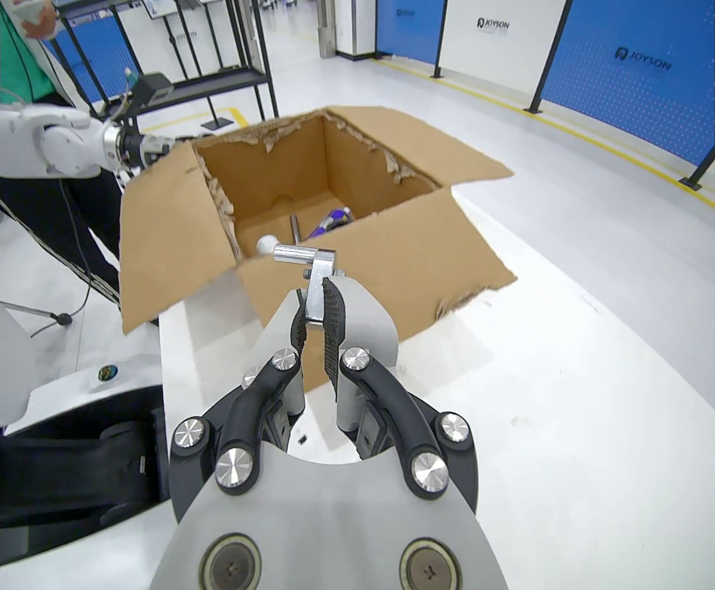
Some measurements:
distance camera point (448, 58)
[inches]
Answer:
114.7
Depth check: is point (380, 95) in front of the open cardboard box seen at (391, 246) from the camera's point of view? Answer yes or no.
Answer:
No.
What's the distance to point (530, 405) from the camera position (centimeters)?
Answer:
29.2
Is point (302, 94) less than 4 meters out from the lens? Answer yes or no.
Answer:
Yes.
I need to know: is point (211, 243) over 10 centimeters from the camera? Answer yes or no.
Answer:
Yes.
